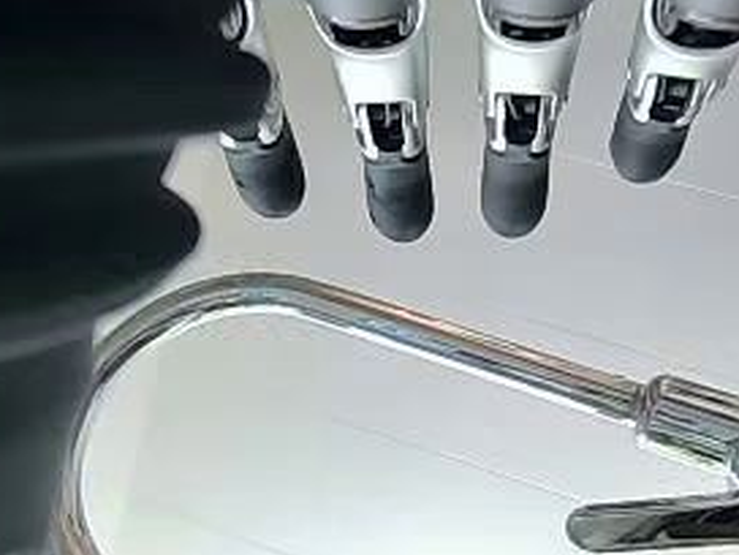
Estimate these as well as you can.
Seen from the camera, the surface at column 718, row 452 lies at a depth of 39.8 cm.
Seen from the camera, the surface at column 710, row 55 lies at a depth of 13.1 cm.
Seen from the camera, the surface at column 218, row 123 lies at a depth of 6.7 cm.
Seen from the camera, the surface at column 148, row 232 lies at a depth of 6.5 cm.
Seen from the camera, the surface at column 506, row 172 lies at a depth of 16.6 cm.
Seen from the camera, the surface at column 667, row 74 lies at a depth of 14.0 cm.
The camera is separated from the surface at column 400, row 194 by 18.1 cm.
